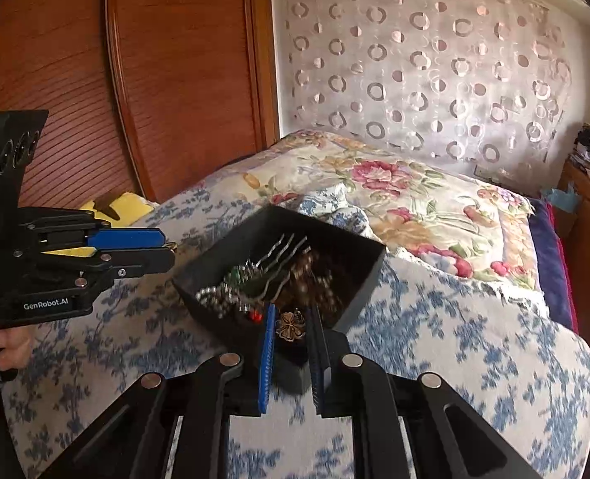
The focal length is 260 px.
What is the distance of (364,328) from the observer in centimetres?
20.7

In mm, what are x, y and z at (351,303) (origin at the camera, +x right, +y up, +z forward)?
(38, -42, 164)

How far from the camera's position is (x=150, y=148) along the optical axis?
804 mm

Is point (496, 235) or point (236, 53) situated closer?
point (496, 235)

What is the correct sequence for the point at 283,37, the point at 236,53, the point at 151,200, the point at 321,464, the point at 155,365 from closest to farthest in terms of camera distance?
the point at 321,464, the point at 155,365, the point at 151,200, the point at 236,53, the point at 283,37

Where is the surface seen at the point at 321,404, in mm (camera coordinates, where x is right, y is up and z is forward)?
(8, -50, 66)

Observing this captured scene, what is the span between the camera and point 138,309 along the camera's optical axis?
0.229 meters

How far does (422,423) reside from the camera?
0.052m

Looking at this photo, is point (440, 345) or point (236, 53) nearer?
point (440, 345)

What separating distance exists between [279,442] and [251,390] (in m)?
0.115

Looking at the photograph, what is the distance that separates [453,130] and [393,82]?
1.858 feet

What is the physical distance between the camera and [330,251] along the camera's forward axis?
236 mm

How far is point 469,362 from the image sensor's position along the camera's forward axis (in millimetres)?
165

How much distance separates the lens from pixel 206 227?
0.334 meters

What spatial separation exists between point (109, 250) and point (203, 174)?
104.6 centimetres

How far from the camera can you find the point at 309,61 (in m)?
1.757

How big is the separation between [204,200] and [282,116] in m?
2.120
